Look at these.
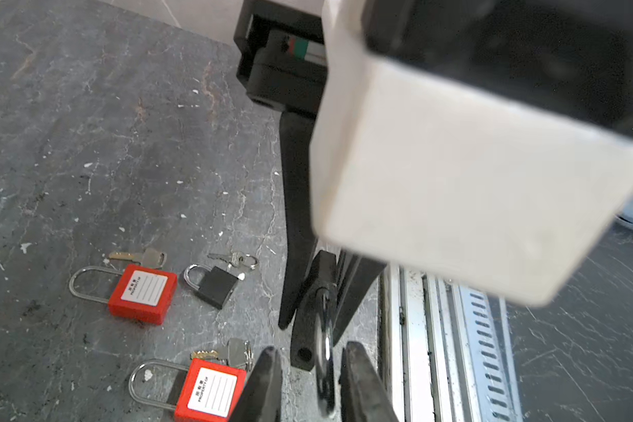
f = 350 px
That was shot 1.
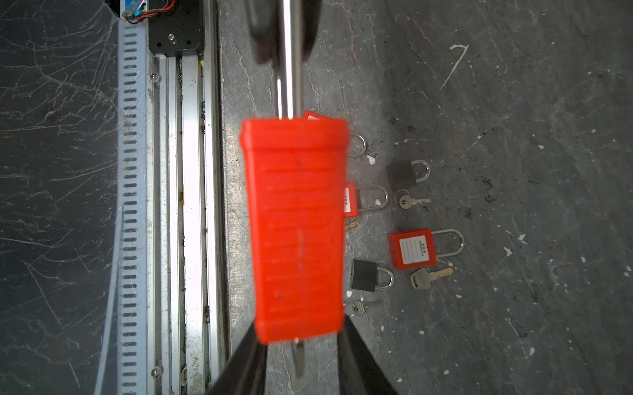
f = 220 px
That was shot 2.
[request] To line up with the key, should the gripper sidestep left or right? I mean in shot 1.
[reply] left
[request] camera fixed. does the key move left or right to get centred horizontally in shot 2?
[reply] left
